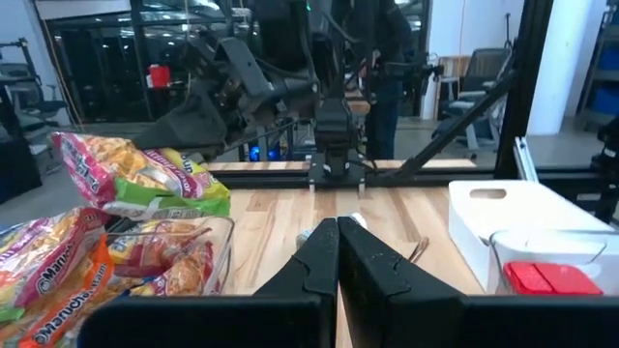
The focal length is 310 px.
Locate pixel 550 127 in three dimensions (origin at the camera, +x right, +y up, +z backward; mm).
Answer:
(2942, 614, -3808)

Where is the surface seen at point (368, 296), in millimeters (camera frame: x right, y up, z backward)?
(13, -26, -68)

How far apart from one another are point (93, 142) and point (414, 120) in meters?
4.12

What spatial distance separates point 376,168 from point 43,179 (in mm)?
3941

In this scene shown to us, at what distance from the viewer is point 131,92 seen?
4664 millimetres

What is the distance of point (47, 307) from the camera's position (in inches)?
10.58

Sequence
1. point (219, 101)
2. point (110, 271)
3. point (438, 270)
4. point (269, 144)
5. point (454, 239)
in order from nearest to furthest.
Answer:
point (219, 101) → point (110, 271) → point (438, 270) → point (454, 239) → point (269, 144)

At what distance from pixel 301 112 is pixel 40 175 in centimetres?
387.4

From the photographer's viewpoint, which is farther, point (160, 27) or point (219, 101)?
point (160, 27)

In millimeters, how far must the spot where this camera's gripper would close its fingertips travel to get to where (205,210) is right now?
205

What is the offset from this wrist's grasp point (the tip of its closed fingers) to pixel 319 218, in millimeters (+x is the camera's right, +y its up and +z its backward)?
(5, -57, -459)

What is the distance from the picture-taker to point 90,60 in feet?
14.87

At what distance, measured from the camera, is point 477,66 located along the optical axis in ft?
11.64

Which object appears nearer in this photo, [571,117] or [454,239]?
[454,239]

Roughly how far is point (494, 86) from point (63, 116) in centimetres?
569.8

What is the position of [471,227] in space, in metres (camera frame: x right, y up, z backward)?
(0.216, -0.069, -0.421)

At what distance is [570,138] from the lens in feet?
12.24

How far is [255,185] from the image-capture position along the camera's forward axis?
2.335 feet

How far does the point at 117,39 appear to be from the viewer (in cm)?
443.2

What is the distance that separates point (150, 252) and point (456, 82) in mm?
3883

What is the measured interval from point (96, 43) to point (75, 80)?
2.186 feet

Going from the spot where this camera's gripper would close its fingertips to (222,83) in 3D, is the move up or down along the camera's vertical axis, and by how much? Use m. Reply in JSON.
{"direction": "up", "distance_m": 0.104}

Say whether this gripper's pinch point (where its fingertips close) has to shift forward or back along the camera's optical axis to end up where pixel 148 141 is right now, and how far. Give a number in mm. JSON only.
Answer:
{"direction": "forward", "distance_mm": 168}

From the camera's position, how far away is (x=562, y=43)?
11.579ft

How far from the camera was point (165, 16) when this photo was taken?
14.263ft

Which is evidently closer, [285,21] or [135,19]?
[285,21]

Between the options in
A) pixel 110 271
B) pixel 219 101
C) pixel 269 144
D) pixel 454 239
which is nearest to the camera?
pixel 219 101
